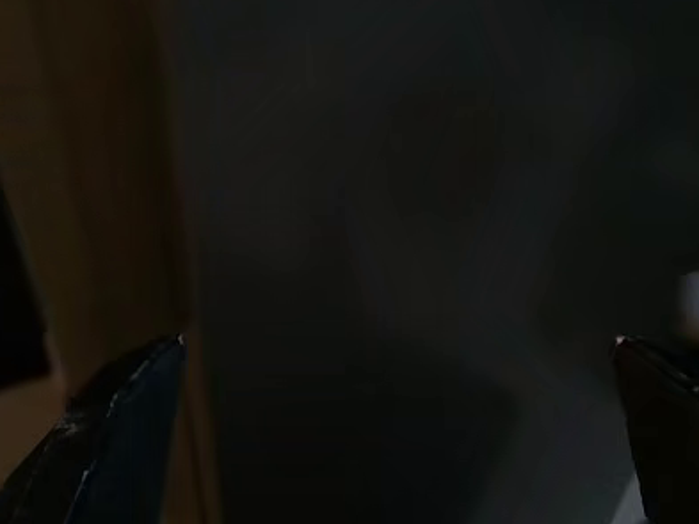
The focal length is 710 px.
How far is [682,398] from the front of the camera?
8.9 centimetres

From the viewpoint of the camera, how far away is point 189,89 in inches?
12.20

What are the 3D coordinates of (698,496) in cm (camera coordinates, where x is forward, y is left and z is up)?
(8.4, -4.1, -2.8)

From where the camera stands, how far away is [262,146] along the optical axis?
13.41 inches

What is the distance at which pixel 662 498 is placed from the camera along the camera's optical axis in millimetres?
93

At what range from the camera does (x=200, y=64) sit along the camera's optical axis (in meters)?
0.31

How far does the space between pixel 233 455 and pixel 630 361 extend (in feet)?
1.28

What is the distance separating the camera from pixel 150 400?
0.309 feet

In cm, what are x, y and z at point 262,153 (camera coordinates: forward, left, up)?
(34.3, 4.1, 5.2)

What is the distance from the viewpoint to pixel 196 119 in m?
0.32

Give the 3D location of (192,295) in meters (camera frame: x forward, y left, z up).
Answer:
(0.375, 0.081, -0.017)

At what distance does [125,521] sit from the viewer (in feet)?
0.27

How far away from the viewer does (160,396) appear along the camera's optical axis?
99mm
